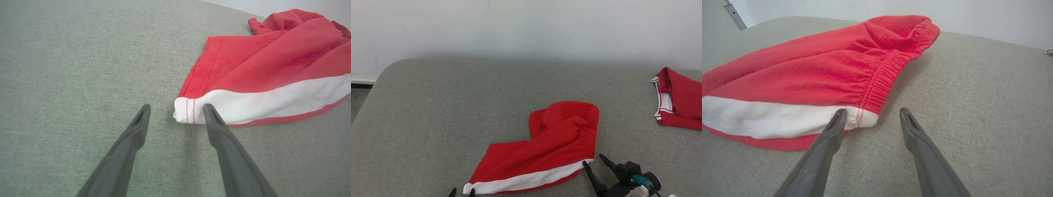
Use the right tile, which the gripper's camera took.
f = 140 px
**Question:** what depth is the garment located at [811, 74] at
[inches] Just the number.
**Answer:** 4.9

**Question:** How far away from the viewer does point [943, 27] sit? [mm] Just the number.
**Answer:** 450

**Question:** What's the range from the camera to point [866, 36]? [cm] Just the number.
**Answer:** 14.7

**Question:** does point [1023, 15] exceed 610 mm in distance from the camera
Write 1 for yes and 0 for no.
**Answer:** 0

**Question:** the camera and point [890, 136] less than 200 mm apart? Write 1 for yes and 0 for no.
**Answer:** 1

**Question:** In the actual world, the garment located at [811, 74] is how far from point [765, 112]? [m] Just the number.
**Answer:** 0.056

